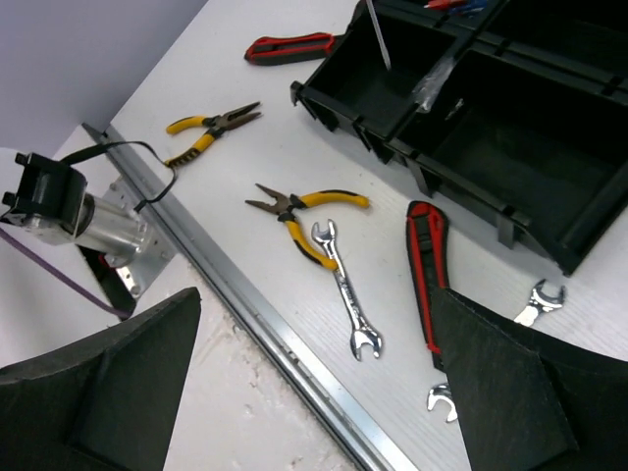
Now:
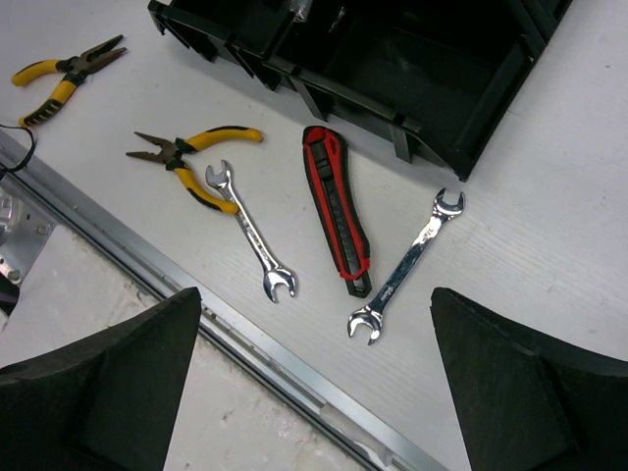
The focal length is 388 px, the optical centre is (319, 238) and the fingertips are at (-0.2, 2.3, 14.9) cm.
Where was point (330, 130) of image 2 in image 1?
[434, 208]
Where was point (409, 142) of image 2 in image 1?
[515, 232]
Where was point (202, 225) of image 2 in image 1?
[301, 275]
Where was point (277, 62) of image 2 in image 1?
[397, 144]
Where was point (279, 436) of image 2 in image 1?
out of view
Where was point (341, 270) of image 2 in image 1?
[429, 342]
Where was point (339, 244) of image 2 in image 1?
[430, 316]
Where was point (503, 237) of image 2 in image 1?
[606, 340]
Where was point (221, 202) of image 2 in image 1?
[322, 257]
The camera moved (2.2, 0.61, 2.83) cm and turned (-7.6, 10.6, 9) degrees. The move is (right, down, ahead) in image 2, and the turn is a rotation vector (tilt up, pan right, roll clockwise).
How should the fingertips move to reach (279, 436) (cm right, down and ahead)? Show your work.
In image 1: out of view, so can't triangulate
Depth ≈ 32.3 cm
Right of the camera ≈ -3.4 cm
Down from the camera ≈ 16.7 cm
From the fingertips = (right, down, depth) - fingertips = (-3.4, 16.7, 32.3) - (-0.2, 2.3, 14.9) = (-3.2, 14.4, 17.4) cm
If I closed now, would that point be between the fingertips? no
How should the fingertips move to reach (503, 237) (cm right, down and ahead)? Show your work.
In image 1: (606, 340)
Lens distortion: small
With the camera's turn undone = (606, 340) rotated by (7.6, -10.6, -9) degrees = (510, 244)
Disparity in x = 510 - 503 = 7 px, too small to triangulate
Depth ≈ 30.3 cm
Right of the camera ≈ 14.6 cm
Down from the camera ≈ 0.0 cm
From the fingertips = (right, down, depth) - fingertips = (14.6, 0.0, 30.3) - (-0.2, 2.3, 14.9) = (14.8, -2.3, 15.4) cm
If I closed now, would that point be between the fingertips? no
